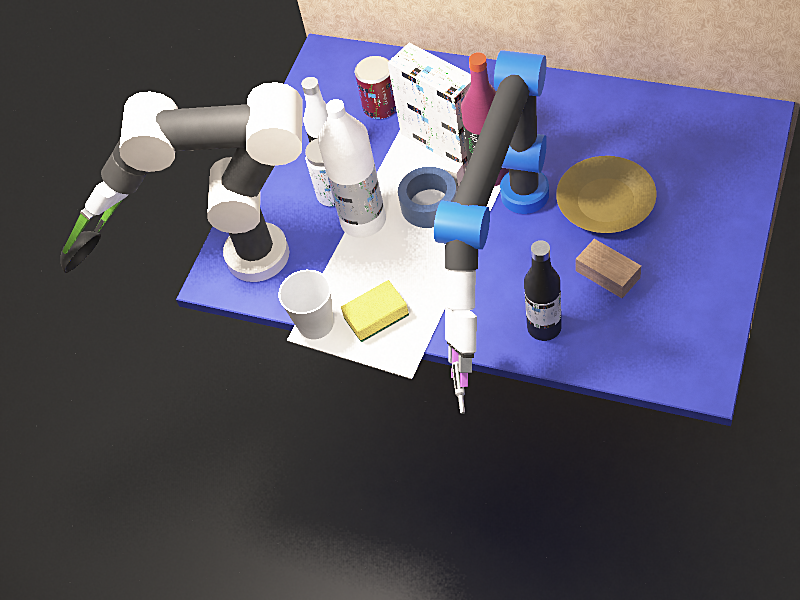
(1) What's the distance from my viewpoint to point 758,23 in cm? No need to be exact. Number only.
Solution: 216
(2) the sponge near 375,310 further than 88 cm from cam
Return a boolean.
Solution: True
(3) Which of these two is further from the camera: the can near 375,87, point 256,497?
Solution: point 256,497
(4) What's the depth of the bowl near 79,250 in this frame in cm? No need to be exact. Number only.
Solution: 222
(5) how far the sponge near 375,310 from the can near 375,87
Report lengths in cm. No need to be exact. Number only.
Solution: 49
(6) Say which is more distant from the camera: the bottle near 542,295 or point 78,150.
Solution: point 78,150
(7) Point 487,170 is it farther from camera than point 194,422? Return a boolean.
Solution: False
